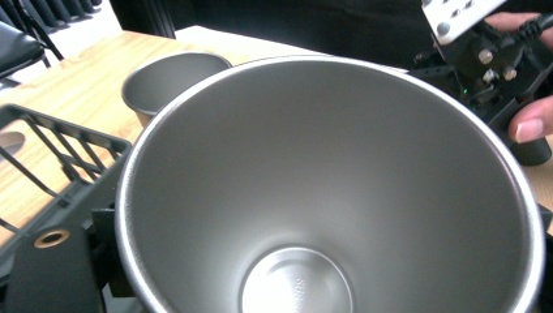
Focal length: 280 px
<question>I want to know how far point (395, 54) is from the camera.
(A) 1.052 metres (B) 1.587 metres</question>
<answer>(A)</answer>
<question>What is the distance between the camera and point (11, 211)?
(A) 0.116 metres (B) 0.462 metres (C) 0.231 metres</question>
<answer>(C)</answer>
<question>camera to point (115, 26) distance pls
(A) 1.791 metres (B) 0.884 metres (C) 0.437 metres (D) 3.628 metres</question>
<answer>(A)</answer>
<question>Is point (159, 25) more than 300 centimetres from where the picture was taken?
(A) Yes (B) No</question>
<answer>(B)</answer>
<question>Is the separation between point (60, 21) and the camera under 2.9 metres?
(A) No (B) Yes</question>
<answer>(B)</answer>
